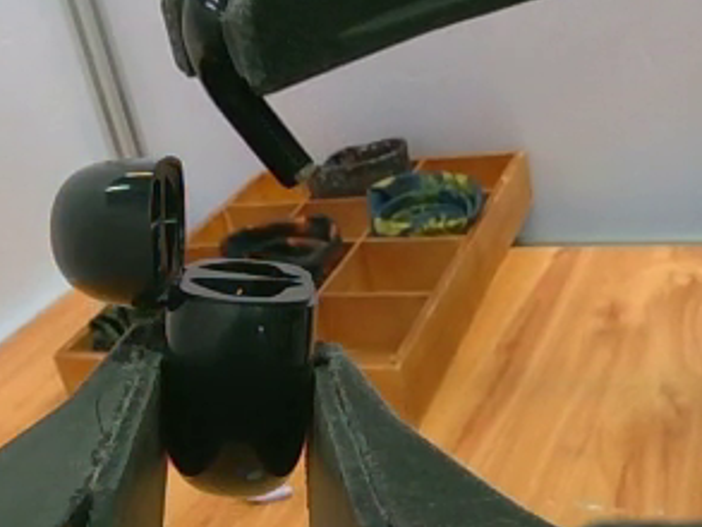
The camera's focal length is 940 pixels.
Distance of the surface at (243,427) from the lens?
About 12.0 centimeters.
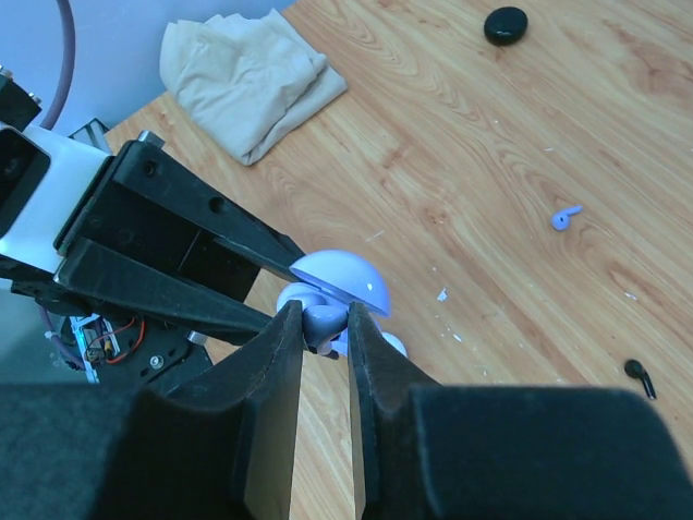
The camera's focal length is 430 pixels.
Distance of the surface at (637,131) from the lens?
About 42.1 centimeters.
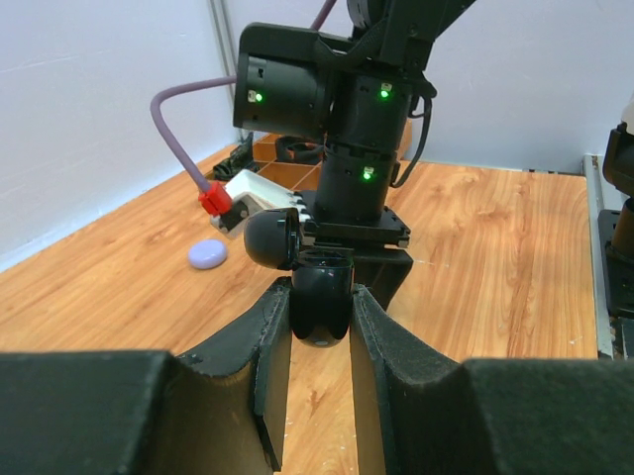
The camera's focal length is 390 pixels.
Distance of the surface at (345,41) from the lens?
About 24.5 centimeters.
